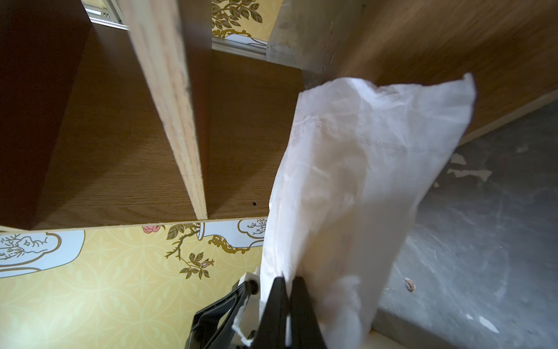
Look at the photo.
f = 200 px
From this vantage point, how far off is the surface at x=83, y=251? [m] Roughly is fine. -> about 0.50 meters
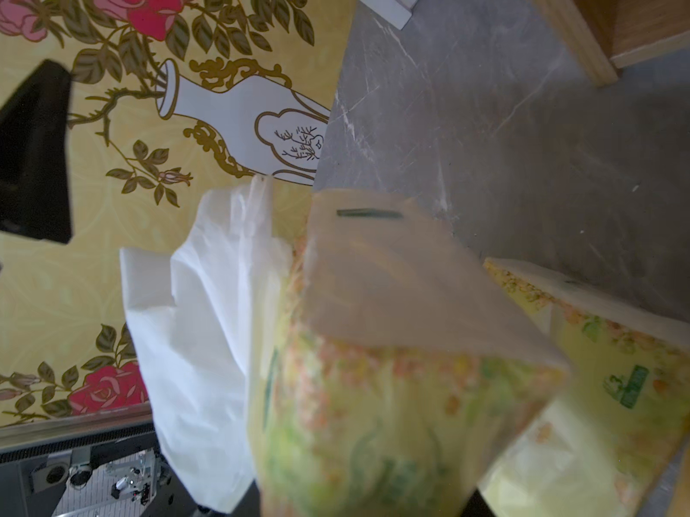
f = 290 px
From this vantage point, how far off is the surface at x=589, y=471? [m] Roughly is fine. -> about 0.11 meters
